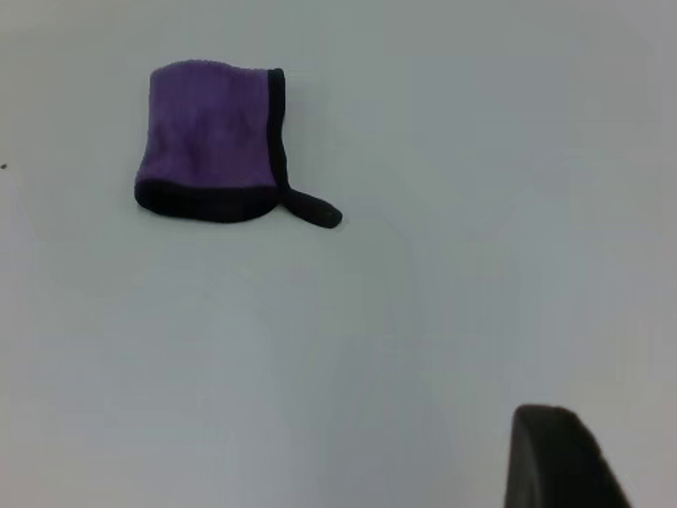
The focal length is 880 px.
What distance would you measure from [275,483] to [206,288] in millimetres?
126

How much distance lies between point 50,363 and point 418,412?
210mm

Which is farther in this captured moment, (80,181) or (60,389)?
(80,181)

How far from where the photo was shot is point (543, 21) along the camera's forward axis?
0.67 m

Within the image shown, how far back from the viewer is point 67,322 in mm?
515

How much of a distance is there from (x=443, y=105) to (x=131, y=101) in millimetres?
218

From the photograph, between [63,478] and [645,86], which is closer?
[63,478]

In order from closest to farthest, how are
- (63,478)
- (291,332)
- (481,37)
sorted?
(63,478) < (291,332) < (481,37)

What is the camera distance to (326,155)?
0.59 m

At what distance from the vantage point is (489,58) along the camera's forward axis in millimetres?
648

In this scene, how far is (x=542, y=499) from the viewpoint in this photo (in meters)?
0.10

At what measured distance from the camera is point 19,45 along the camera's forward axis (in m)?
0.63

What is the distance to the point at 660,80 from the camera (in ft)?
2.12

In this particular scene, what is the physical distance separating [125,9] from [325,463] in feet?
1.24

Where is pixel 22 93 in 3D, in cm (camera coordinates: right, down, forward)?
(-22.0, -11.2, 60.6)

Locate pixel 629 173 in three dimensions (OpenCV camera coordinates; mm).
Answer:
(190, -53, 597)

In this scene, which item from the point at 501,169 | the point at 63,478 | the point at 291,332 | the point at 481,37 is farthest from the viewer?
the point at 481,37

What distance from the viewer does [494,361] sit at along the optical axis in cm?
51.7

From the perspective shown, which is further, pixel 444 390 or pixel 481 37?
pixel 481 37

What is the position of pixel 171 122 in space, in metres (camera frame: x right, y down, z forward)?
(-0.111, -0.087, 0.577)

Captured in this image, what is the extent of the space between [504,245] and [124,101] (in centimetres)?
27.6

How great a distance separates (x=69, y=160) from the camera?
1.894 feet

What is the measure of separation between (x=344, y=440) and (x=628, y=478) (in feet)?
0.49
